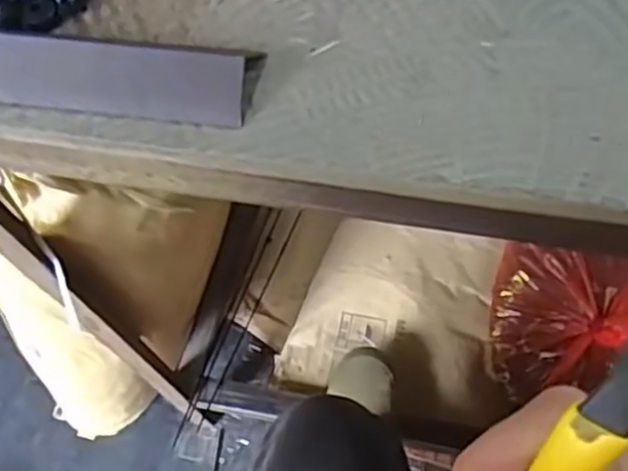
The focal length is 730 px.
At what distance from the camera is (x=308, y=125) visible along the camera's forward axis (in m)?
0.377

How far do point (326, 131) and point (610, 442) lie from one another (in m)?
0.264

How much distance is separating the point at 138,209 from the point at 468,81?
39.6 centimetres

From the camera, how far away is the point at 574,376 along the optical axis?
0.953 meters

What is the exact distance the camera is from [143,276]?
0.767 metres

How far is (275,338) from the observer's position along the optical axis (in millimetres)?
1195

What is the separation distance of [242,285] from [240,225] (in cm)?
10.1

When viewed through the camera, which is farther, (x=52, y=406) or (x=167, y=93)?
(x=52, y=406)

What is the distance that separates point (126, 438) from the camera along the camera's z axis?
1154mm

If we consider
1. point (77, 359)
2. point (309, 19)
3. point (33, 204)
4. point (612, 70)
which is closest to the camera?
point (612, 70)

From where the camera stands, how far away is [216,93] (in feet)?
1.235

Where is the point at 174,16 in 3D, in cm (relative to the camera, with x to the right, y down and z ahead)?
(-7.8, -12.4, 42.8)

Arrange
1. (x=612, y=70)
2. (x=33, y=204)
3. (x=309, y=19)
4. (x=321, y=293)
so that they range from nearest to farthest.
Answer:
(x=612, y=70)
(x=309, y=19)
(x=33, y=204)
(x=321, y=293)

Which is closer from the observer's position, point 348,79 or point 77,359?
point 348,79

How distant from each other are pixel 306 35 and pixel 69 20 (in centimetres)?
13.9

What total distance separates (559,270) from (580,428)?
912 millimetres

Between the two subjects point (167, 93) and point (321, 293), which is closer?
point (167, 93)

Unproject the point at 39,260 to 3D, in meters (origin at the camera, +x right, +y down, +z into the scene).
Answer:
(-0.223, 0.021, 0.623)

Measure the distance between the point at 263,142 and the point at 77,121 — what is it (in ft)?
0.332

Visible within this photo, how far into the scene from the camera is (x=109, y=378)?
99.9 centimetres

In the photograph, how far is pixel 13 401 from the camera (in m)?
1.207

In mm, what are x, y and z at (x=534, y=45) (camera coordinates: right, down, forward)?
(117, -101, 384)

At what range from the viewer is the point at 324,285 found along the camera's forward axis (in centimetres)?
109.9
